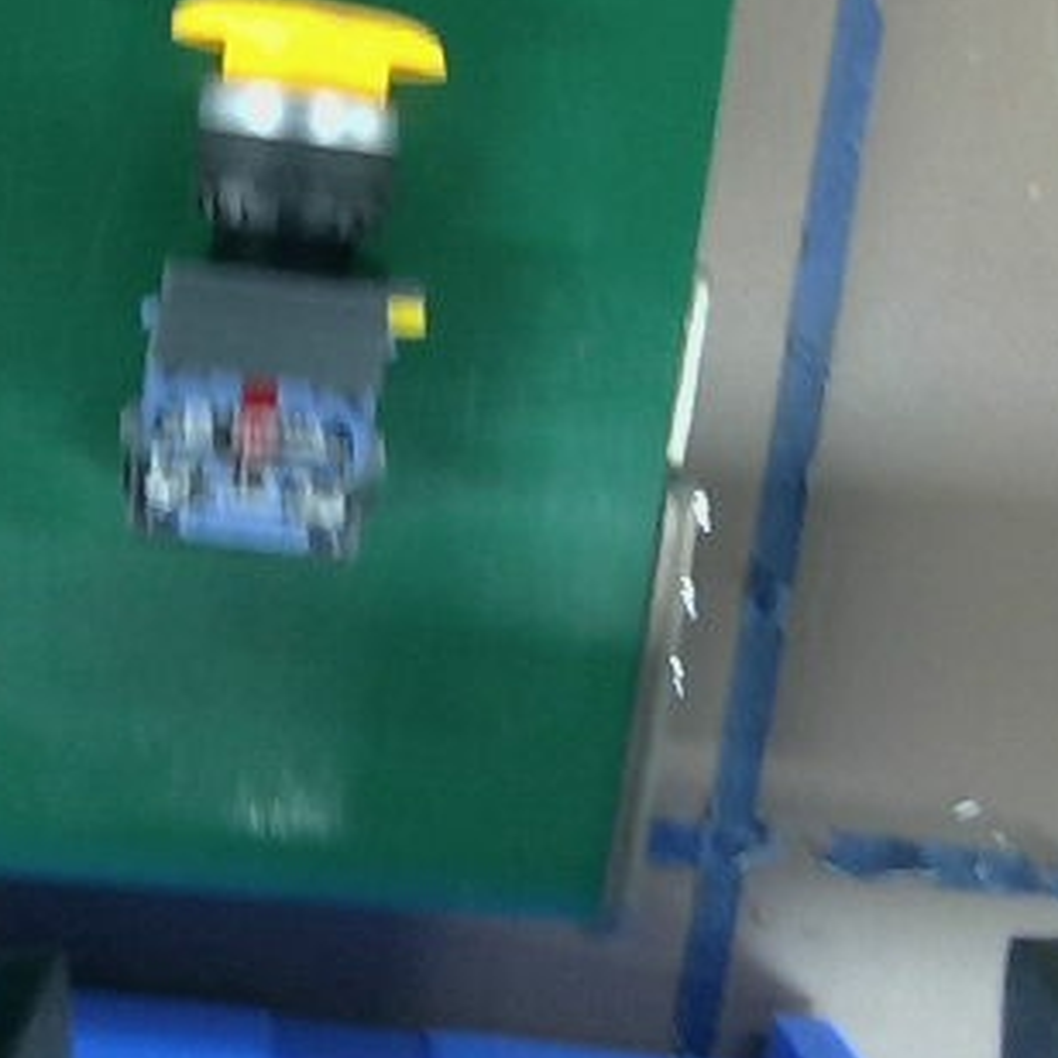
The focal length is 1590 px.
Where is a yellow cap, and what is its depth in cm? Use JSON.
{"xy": [273, 36], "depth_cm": 23.0}
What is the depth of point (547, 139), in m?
0.25
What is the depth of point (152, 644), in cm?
24.9
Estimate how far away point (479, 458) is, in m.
0.25
